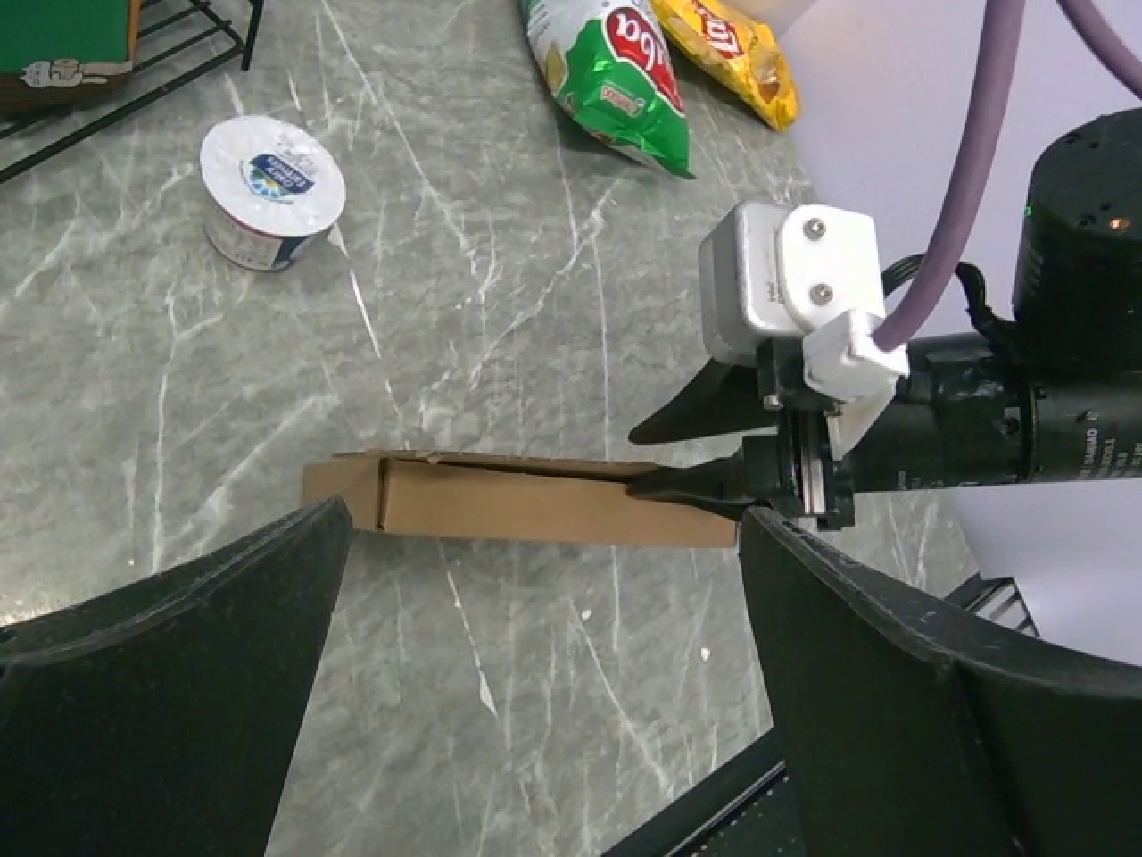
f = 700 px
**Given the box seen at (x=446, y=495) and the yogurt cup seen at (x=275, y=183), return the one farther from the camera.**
The yogurt cup.

